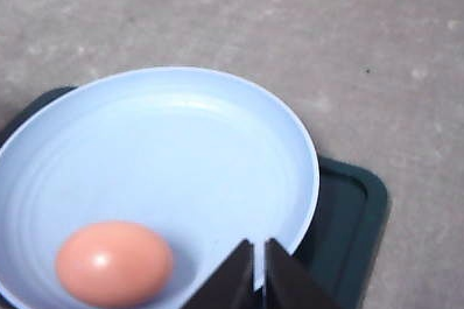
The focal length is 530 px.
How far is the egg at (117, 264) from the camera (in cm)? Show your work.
Physical span ≈ 5.7 cm
Edge pixels: (55, 264), (173, 264)
Apparent span = 173 - 55 = 118 px
Depth = focal length * physical span / apparent span = 530 * 5.7 / 118 = 25.6 cm
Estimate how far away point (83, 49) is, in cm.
46.3
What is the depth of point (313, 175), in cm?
31.0
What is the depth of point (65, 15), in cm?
50.4
